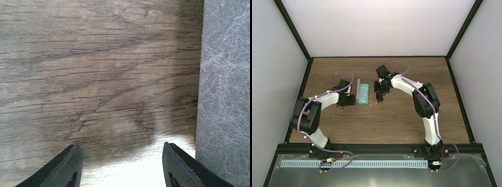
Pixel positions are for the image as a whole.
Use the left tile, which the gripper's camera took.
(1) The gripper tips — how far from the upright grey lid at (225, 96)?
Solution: Roughly 6.0 cm.
